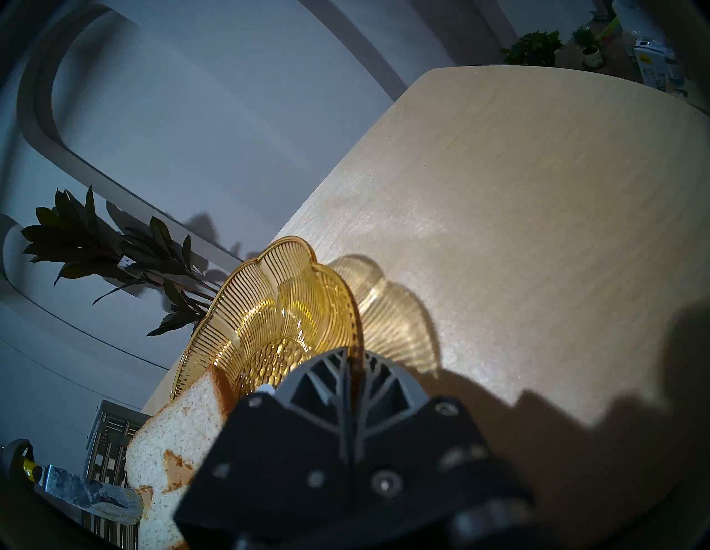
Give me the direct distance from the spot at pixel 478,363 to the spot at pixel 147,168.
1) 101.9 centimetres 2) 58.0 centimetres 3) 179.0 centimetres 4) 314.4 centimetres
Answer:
3
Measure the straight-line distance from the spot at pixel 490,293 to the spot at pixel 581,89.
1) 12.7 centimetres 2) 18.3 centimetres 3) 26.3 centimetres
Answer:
1
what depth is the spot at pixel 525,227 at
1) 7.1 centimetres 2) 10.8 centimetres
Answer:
2
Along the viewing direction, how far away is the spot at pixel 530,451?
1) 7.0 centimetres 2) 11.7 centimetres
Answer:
1
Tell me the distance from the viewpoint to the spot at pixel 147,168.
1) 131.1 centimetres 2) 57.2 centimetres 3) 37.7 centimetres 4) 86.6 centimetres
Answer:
1
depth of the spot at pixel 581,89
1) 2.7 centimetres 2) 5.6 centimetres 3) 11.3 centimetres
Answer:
3
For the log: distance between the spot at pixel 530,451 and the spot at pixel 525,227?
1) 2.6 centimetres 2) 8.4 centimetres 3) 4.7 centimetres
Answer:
2
